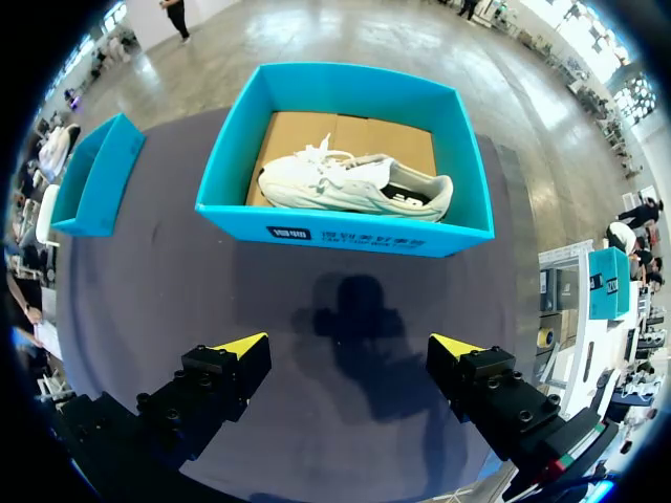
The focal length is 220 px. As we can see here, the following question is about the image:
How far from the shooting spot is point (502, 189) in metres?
0.43

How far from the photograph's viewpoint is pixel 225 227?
0.892 feet

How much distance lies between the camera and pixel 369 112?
1.269 feet

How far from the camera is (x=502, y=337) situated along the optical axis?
1.198 feet

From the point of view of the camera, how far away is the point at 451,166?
0.34 m

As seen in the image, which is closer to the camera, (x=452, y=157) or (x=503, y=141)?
(x=452, y=157)

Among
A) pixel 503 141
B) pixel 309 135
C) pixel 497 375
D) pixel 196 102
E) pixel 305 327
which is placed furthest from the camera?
pixel 503 141

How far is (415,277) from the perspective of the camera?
36.5cm

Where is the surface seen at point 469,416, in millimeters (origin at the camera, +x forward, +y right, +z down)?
(62, 47, 64)

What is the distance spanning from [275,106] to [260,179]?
0.695 feet

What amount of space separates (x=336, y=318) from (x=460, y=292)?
0.758ft

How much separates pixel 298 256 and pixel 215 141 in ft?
1.08

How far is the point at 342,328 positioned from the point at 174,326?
0.32 m

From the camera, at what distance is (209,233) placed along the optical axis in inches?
13.31

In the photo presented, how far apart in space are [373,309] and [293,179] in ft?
0.77

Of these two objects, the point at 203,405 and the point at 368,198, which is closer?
the point at 203,405

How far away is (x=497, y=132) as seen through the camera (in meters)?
1.49

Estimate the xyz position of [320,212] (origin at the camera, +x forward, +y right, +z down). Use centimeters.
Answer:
(22.0, -3.0, -4.6)

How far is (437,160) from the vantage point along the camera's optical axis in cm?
39.3

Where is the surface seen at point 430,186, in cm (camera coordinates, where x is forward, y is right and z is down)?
(29.8, 11.8, -10.5)

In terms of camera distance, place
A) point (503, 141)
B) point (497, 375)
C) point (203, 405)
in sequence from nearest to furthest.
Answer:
point (203, 405) → point (497, 375) → point (503, 141)

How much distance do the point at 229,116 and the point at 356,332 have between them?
0.38m
